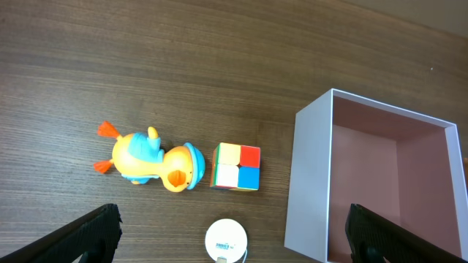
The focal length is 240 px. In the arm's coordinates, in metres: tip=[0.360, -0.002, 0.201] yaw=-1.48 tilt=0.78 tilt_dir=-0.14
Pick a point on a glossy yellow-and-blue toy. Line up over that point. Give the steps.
Glossy yellow-and-blue toy: pixel (142, 163)
Where the gripper would land: (195, 208)
Offset right in the picture ~ -0.062 m
Offset up in the picture ~ 0.046 m
Picture right, in the arm's axes = (cos(yaw), sin(yaw)) = (cos(-1.48), sin(-1.48)) = (0.091, -0.996)
Picture up, in the arm's axes = (-sin(yaw), cos(yaw)) = (0.996, 0.091)
Move = offset right * picture right + offset up * picture up = -0.062 * (0.091, -0.996) + 0.046 * (0.996, 0.091) = (0.040, 0.066) m
Target = tip + move = (0.360, -0.002) + (0.040, 0.066) = (0.400, 0.064) m
Distance to move = sqrt(0.040**2 + 0.066**2) = 0.077 m
Lined up to begin with (within 0.02 m)? 0.077 >= 0.02, so no
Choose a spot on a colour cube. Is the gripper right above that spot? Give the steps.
Colour cube: pixel (236, 158)
Where the gripper would land: (195, 208)
Offset right in the picture ~ 0.040 m
Offset up in the picture ~ 0.057 m
Picture right, in the arm's axes = (cos(yaw), sin(yaw)) = (cos(-1.48), sin(-1.48)) = (0.091, -0.996)
Picture up, in the arm's axes = (-sin(yaw), cos(yaw)) = (0.996, 0.091)
Move = offset right * picture right + offset up * picture up = 0.040 * (0.091, -0.996) + 0.057 * (0.996, 0.091) = (0.060, -0.035) m
Target = tip + move = (0.360, -0.002) + (0.060, -0.035) = (0.420, -0.037) m
Distance to move = sqrt(0.060**2 + (-0.035)**2) = 0.069 m
Lined up (within 0.02 m)? 0.069 >= 0.02, so no
